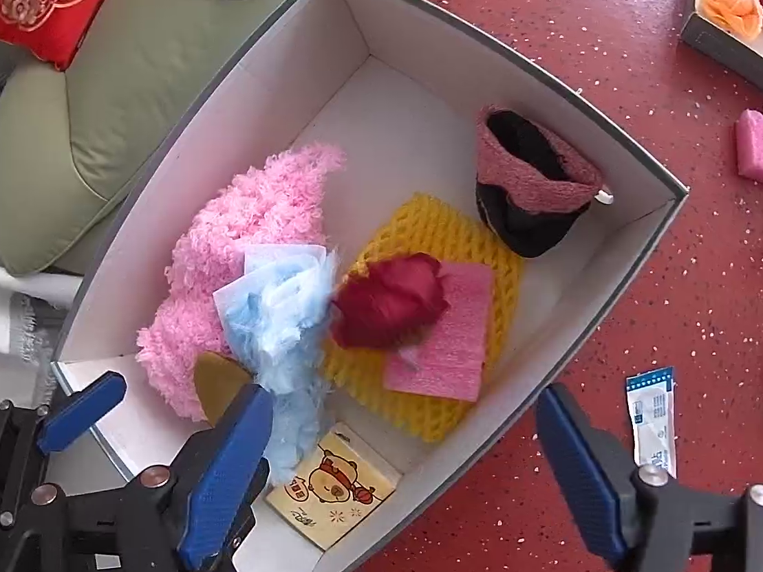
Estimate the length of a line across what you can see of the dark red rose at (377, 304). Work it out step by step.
Real span ~ 5.1 cm
Opposite edges: (335, 308), (446, 298)
Span in pixels = sqrt((446 - 335)**2 + (308 - 298)**2) = 111 px
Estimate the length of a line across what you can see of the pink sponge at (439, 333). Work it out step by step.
Real span ~ 6.8 cm
Opposite edges: (430, 396), (451, 262)
Span in pixels = sqrt((451 - 430)**2 + (396 - 262)**2) = 136 px
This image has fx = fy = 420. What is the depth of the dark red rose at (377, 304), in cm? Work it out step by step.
Distance from the camera = focal length * real span / span in pixels = 420 * 5.1 / 111 = 19.3 cm
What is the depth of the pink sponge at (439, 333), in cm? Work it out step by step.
Distance from the camera = focal length * real span / span in pixels = 420 * 6.8 / 136 = 21.0 cm
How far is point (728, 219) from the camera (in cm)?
21.6
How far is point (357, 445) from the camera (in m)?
0.240
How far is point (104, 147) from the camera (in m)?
0.455
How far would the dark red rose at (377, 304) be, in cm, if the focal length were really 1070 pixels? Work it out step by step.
Distance from the camera = focal length * real span / span in pixels = 1070 * 5.1 / 111 = 49.2 cm
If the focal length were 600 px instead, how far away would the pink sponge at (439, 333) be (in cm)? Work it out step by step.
Distance from the camera = focal length * real span / span in pixels = 600 * 6.8 / 136 = 30.0 cm
